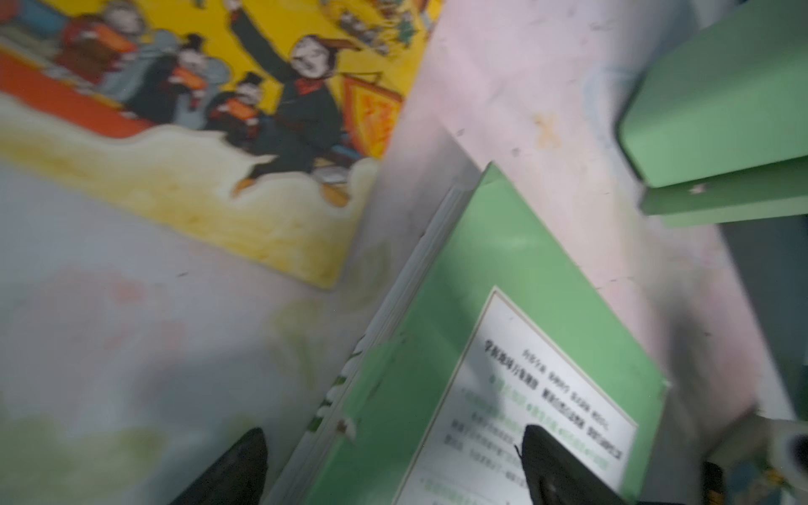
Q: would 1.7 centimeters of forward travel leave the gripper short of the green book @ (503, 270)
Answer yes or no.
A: Yes
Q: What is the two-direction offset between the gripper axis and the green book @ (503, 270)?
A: Shift 1.6 inches right and 1.7 inches up.
